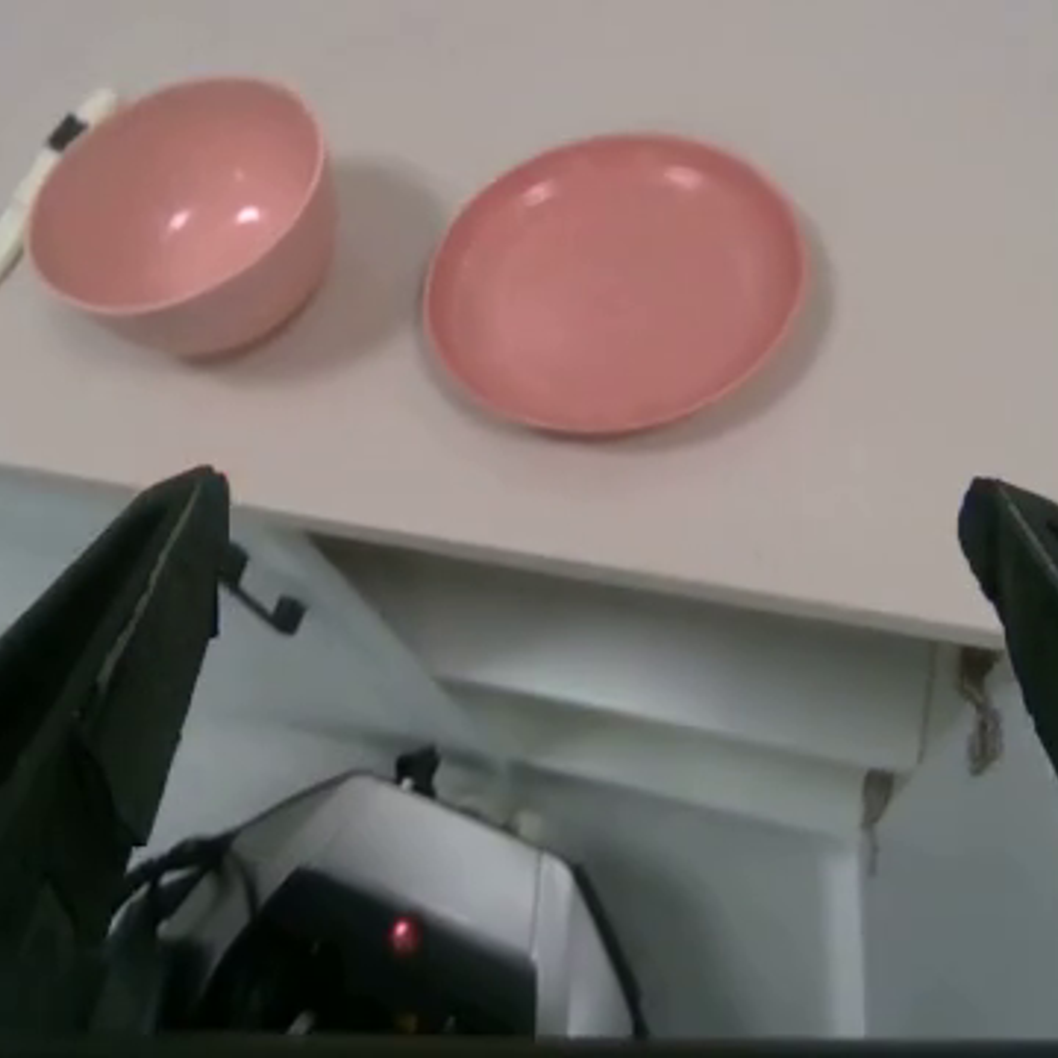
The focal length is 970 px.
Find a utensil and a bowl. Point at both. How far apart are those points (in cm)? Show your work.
Utensil: at (615, 265), depth ≈ 45.8 cm
Bowl: at (177, 230), depth ≈ 50.0 cm
Gap in the image plane ≈ 22.5 cm
Depth gap = 50.0 − 45.8 = 4.2 cm
Distance = √(gap in the image plane² + depth gap²) = √(22.5² + 4.2²) = 22.9 cm
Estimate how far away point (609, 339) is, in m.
0.439
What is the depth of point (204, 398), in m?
0.468
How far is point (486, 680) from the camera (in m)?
0.773
